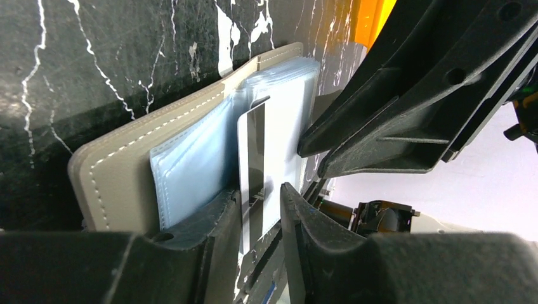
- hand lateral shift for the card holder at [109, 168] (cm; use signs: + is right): -4
